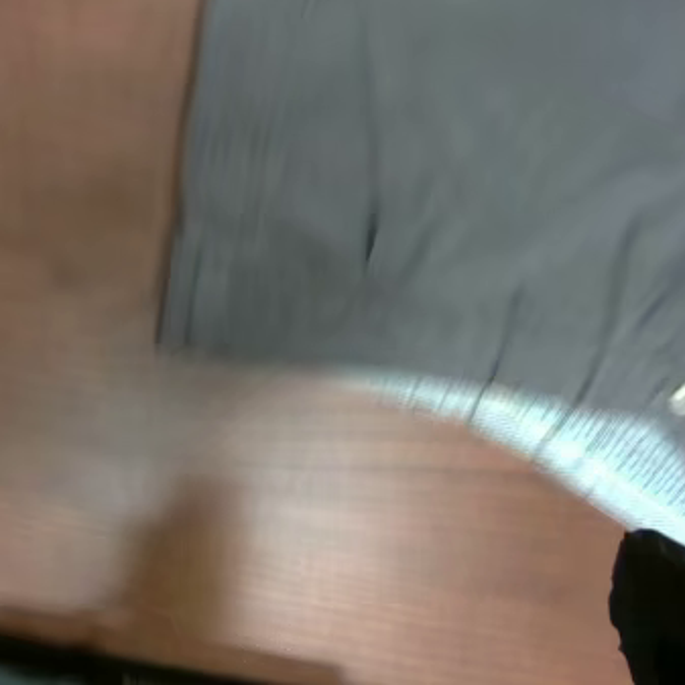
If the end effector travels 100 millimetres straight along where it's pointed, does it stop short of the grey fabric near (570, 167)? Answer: yes
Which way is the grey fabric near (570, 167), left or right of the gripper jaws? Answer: right
